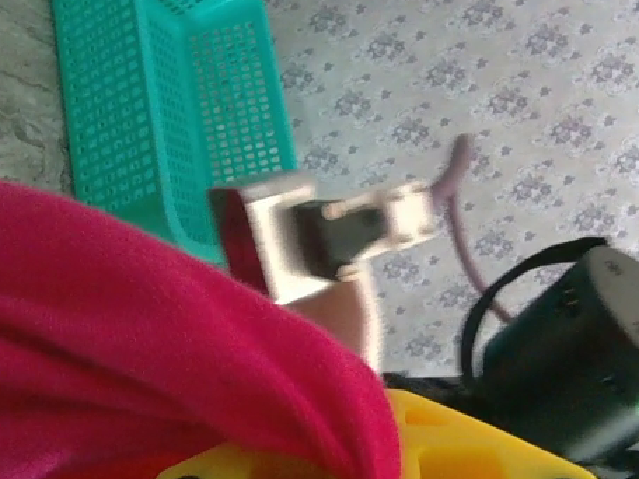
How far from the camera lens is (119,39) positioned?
0.414 meters

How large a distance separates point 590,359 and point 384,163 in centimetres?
58.3

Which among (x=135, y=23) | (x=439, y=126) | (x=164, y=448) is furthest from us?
(x=439, y=126)

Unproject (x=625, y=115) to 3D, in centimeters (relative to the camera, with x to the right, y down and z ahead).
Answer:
(36.1, -14.6, 61.1)

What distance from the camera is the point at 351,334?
0.555 feet

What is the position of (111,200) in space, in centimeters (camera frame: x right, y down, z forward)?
(-15.2, -2.9, 41.7)

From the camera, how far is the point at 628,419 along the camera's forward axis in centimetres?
16.0

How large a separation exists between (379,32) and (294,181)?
59.6 centimetres

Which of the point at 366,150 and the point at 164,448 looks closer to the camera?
the point at 164,448

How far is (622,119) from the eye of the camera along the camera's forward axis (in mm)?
613

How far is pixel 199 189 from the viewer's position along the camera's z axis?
622 mm

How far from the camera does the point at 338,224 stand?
0.161 meters

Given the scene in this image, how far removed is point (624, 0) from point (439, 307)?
440 mm

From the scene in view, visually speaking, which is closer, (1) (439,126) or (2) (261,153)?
(2) (261,153)

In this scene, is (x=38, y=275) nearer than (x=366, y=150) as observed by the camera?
Yes

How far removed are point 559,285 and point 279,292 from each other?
9.2cm

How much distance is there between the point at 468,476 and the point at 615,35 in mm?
680

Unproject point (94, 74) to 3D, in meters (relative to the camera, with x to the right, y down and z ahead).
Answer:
(-0.172, -0.127, 0.431)

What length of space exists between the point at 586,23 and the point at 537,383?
59.3 centimetres

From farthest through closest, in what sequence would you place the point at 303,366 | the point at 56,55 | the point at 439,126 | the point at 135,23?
the point at 439,126, the point at 56,55, the point at 135,23, the point at 303,366

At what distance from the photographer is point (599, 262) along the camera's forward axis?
174 mm

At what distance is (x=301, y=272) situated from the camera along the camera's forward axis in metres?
0.164

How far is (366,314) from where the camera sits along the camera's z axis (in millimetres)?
169
